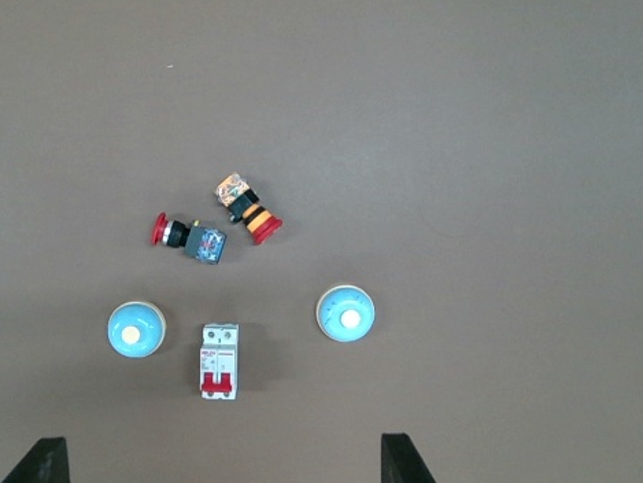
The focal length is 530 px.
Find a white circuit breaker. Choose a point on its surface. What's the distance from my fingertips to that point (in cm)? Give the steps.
Where the fingertips would meet: pixel (224, 445), depth ≈ 16.4 cm
White circuit breaker: pixel (218, 376), depth ≈ 54.1 cm
Forward = object depth - fingertip depth = 54.1 - 16.4 = 37.7 cm
Right of the fingertips ≈ -3.1 cm
Down from the fingertips ≈ 6.7 cm
Total distance = sqrt(forward^2 + right^2 + down^2) = sqrt(37.7^2 + (-3.1)^2 + 6.7^2) = 38.4 cm
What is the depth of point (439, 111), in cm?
58.4
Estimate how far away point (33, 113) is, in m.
0.593
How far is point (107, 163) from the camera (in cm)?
59.5
